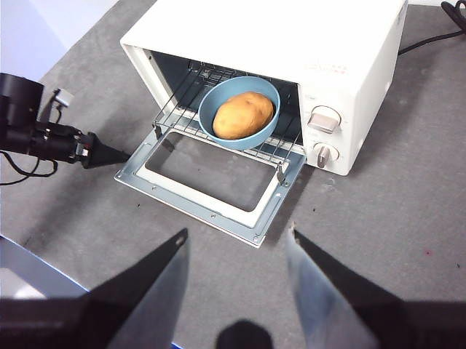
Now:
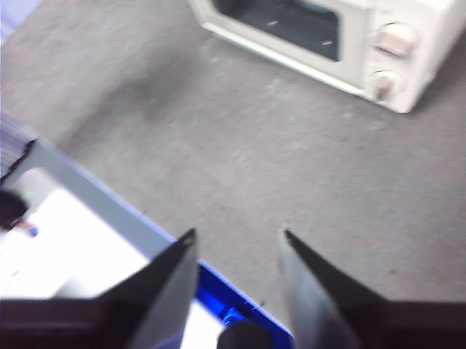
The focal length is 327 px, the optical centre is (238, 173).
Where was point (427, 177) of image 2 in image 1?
[376, 229]
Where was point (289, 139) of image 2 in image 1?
[250, 209]
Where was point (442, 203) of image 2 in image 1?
[393, 252]
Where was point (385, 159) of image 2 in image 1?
[337, 217]
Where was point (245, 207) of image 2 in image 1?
[216, 280]
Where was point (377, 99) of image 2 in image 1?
[321, 165]
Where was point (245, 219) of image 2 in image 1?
[218, 291]
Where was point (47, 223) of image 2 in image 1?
hidden
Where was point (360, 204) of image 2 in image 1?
hidden
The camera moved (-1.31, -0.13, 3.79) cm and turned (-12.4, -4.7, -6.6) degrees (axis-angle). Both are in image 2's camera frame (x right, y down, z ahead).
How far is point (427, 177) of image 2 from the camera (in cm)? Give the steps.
Match in image 1: (376, 229)
Lens distortion: small
Corrected for the turn = (376, 229) rotated by (12.4, 4.7, 6.6) degrees = (402, 176)
Shift in x = 402 - 427 = -25 px
Pixels from centre = 402 - 238 = 164 px
Depth = (focal length * move right - pixels from centre * move ahead) / shift = (327 * (-1.31) - 164 * 3.79) / (-25) = (-428.37 - 621.56) / (-25) = -1049.93 / (-25) = 42.0 cm
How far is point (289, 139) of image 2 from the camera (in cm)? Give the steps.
Match in image 1: (250, 209)
Lens distortion: small
Corrected for the turn = (250, 209) rotated by (12.4, 4.7, 6.6) degrees = (277, 141)
Shift in x = 277 - 289 = -12 px
Pixels from centre = 277 - 238 = 39 px
Depth = (focal length * move right - pixels from centre * move ahead) / shift = (327 * (-1.31) - 39 * 3.79) / (-12) = (-428.37 - 147.81) / (-12) = -576.18 / (-12) = 48.0 cm
